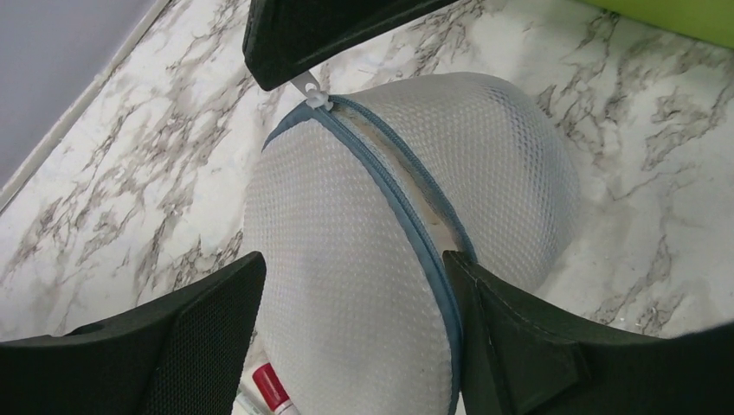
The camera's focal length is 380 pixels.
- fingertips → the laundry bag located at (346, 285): 0.013 m
